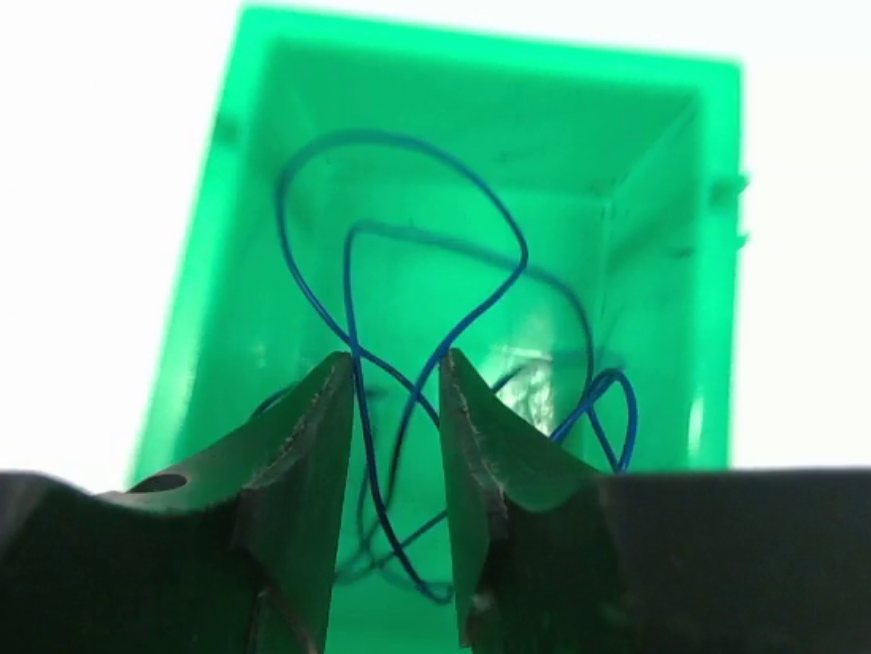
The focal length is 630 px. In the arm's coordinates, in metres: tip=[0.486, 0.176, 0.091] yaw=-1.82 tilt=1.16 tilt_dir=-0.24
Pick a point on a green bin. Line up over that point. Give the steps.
Green bin: pixel (606, 148)
Going straight down, the gripper lands at: (408, 394)
Error right in the image ≈ 0.059 m
Error up in the image ≈ 0.063 m
Image right, in the arm's axes = (cos(yaw), sin(yaw)) = (cos(-1.82), sin(-1.82)) = (-0.247, -0.969)
Image up, in the arm's axes = (-sin(yaw), cos(yaw)) = (0.969, -0.247)
Move = error right × image right + error up × image up = 0.059 × (-0.247, -0.969) + 0.063 × (0.969, -0.247) = (0.046, -0.073) m
Goal = tip + move = (0.486, 0.176) + (0.046, -0.073) = (0.532, 0.103) m
Distance to move = √(0.046² + (-0.073)²) = 0.086 m
Lined up before the move (within 0.02 m)? 0.086 ≥ 0.02, so no
